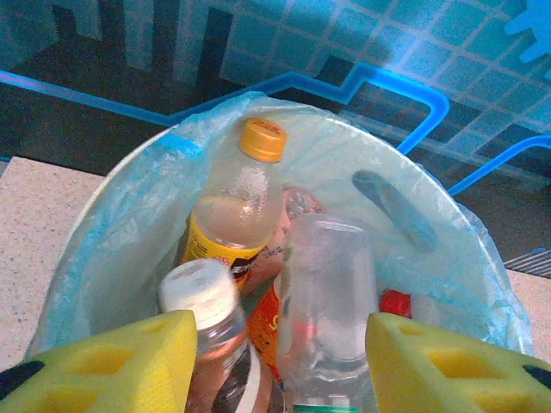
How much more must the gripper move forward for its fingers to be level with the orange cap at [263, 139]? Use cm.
approx. 13.7 centimetres
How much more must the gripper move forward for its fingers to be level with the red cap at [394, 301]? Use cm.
approx. 13.5 centimetres
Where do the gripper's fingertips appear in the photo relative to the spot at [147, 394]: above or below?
above
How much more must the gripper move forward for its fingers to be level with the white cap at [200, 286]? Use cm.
approx. 4.7 centimetres
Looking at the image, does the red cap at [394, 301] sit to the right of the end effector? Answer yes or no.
yes
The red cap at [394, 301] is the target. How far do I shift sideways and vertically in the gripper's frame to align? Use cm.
right 9.1 centimetres / down 11.5 centimetres
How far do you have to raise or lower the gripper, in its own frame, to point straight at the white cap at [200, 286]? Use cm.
down 2.5 centimetres
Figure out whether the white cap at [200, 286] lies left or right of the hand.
left
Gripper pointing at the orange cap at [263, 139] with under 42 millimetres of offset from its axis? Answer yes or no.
yes
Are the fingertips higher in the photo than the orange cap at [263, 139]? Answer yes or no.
no
